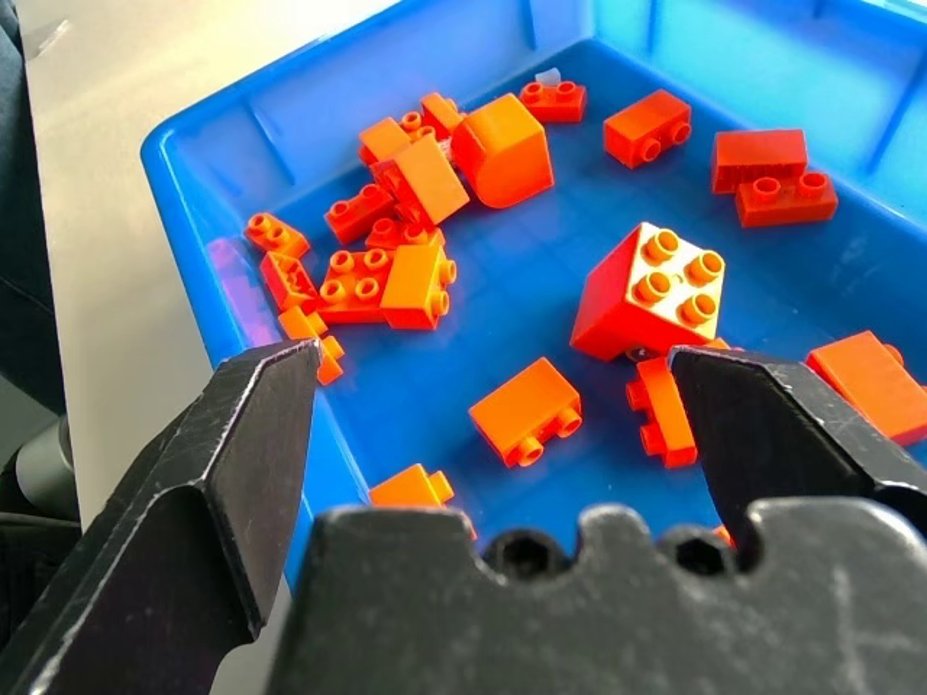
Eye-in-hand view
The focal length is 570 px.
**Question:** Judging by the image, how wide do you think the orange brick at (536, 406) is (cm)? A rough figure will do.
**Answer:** Looks like 2 cm.

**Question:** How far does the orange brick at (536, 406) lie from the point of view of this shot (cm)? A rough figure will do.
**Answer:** Close to 17 cm.

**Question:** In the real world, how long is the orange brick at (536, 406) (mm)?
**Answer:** It's 30 mm long.

